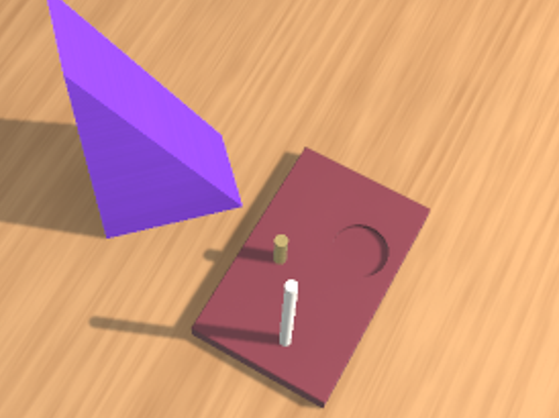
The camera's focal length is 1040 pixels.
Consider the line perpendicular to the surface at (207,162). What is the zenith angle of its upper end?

~65 degrees

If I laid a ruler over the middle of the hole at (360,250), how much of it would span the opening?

~1.1 inches

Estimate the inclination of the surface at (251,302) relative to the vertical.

~90 degrees

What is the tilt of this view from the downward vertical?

~26 degrees

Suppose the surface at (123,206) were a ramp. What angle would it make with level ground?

~90 degrees

